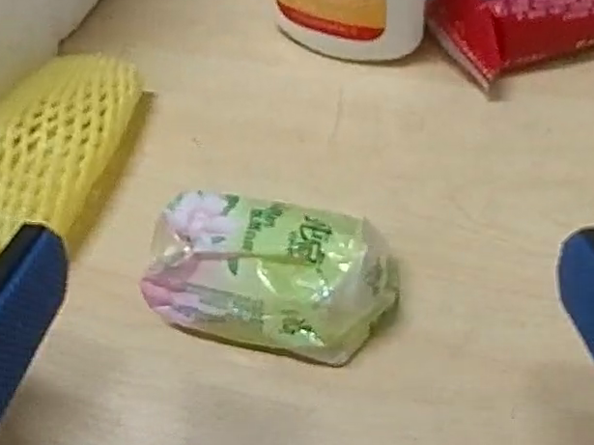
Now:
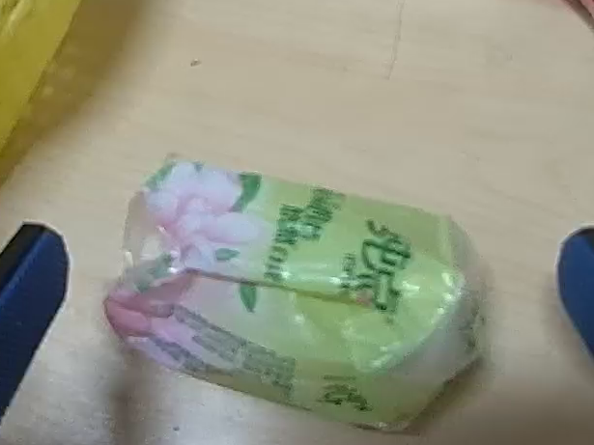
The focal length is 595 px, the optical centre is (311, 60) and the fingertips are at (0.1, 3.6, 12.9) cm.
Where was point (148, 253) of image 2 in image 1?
[168, 252]
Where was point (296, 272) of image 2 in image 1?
[260, 245]
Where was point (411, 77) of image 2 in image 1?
[350, 141]
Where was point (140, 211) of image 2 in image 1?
[163, 226]
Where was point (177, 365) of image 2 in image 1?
[189, 320]
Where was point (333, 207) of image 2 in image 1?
[284, 209]
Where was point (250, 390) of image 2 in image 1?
[237, 329]
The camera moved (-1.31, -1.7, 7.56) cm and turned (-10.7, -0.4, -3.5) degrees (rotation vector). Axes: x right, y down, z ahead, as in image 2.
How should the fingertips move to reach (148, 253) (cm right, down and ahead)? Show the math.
In image 1: (168, 252)
Lens distortion: noticeable, but triangulation still works here
With the camera's turn undone = (168, 252) rotated by (10.7, 0.4, 3.5) degrees = (170, 126)
Disparity in y = 126 − 253 = -127 px
Pixels from centre = 126 − 60 = 66 px
Depth = (focal length × move down − pixels from centre × move ahead) / disparity = (595 × (-1.7) − 66 × 7.56) / (-127) = (-1011.5 − 498.96) / (-127) = -1510.46 / (-127) = 11.9 cm
Right of the camera ≈ -3.5 cm
Down from the camera ≈ 4.1 cm
From the fingertips = (right, down, depth) − fingertips = (-3.5, 4.1, 11.9) − (0.1, 3.6, 12.9) = (-3.6, 0.5, -1.0) cm
Is that point where the fingertips would close? maybe
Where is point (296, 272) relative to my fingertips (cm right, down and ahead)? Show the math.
In image 1: (260, 245)
Lens distortion: small
With the camera's turn undone = (260, 245) rotated by (10.7, 0.4, 3.5) degrees = (259, 125)
Disparity in y = 125 − 272 = -147 px
Pixels from centre = 125 − 60 = 65 px
Depth = (focal length × move down − pixels from centre × move ahead) / disparity = (595 × (-1.7) − 65 × 7.56) / (-147) = (-1011.5 − 491.4) / (-147) = -1502.9 / (-147) = 10.2 cm
Right of the camera ≈ -0.3 cm
Down from the camera ≈ 3.8 cm
From the fingertips = (right, down, depth) − fingertips = (-0.3, 3.8, 10.2) − (0.1, 3.6, 12.9) = (-0.4, 0.2, -2.7) cm
Is that point where the fingertips would close? maybe
